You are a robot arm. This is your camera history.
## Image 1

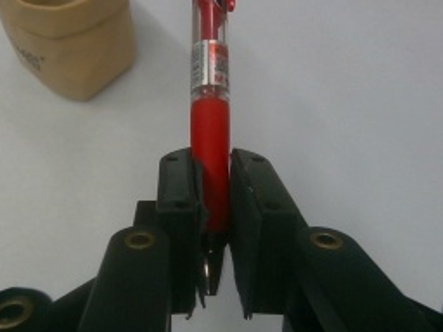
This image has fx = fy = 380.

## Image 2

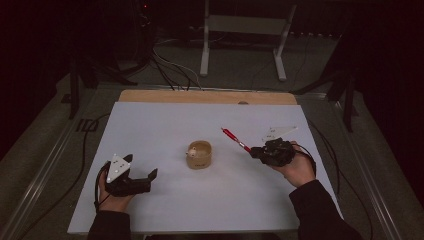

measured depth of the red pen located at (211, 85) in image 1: 99 millimetres
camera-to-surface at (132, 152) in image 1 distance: 225 millimetres
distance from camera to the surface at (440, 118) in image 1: 264 millimetres
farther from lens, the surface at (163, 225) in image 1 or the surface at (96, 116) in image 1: The surface at (96, 116) in image 1
